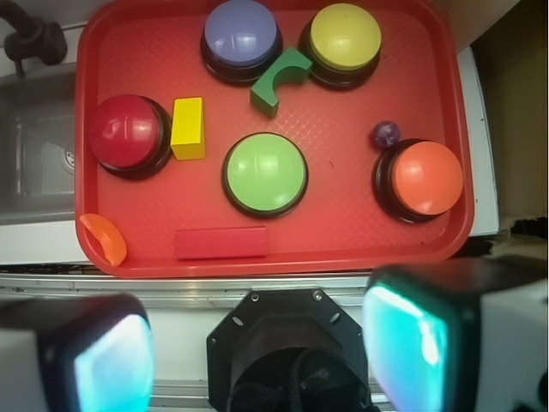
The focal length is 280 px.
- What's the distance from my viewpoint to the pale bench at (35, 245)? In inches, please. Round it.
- 12 in
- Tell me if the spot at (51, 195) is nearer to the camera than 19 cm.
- no
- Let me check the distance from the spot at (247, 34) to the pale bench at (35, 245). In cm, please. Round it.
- 32 cm
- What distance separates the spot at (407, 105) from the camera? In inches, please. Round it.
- 12 in
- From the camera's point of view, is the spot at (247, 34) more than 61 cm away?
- no
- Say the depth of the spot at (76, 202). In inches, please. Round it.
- 11 in
